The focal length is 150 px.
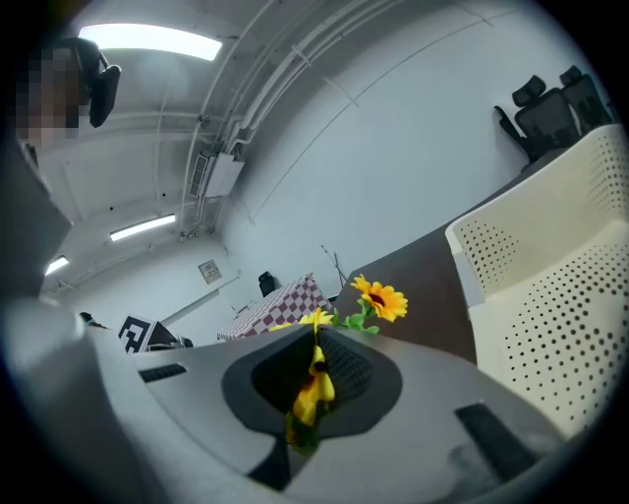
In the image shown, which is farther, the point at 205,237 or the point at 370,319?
the point at 205,237

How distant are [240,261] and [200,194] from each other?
1.952m

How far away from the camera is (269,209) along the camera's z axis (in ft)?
8.071

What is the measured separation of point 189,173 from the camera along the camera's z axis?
6.745 ft

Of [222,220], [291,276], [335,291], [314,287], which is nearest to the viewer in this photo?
[314,287]

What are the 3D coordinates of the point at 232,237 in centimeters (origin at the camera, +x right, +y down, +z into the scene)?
(-209.5, -29.5, 340.5)

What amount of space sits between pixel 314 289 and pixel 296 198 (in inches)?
52.95

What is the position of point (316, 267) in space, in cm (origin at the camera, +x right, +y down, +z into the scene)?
(1.1, 28.8, 238.1)

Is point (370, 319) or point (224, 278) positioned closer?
point (370, 319)

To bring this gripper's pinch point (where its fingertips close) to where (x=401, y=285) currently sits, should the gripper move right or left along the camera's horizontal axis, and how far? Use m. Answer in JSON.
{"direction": "right", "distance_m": 0.245}

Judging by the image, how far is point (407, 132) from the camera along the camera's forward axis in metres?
1.137

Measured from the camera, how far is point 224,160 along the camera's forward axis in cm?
183.0

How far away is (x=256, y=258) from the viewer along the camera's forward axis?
124.36 inches

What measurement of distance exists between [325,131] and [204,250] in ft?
12.961

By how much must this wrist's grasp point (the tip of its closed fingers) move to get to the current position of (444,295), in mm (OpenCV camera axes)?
(264, 40, 128)

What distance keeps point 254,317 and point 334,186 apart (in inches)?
66.69

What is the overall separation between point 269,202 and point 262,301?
1.608 meters

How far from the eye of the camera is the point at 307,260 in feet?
7.990

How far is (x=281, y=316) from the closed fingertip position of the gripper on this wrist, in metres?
1.200

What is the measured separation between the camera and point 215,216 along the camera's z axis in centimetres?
334.5

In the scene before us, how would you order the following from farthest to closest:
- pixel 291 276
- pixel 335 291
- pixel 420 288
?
pixel 291 276
pixel 335 291
pixel 420 288

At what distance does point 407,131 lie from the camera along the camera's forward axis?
3.714 feet

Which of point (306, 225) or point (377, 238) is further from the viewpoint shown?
point (306, 225)

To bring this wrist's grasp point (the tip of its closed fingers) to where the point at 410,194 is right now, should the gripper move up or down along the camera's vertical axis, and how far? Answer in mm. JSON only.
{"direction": "up", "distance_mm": 642}

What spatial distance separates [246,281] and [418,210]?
409.8 cm

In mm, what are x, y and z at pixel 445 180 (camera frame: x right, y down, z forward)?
(1301, -693, 1127)

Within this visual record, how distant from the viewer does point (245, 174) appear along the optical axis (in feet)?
8.129
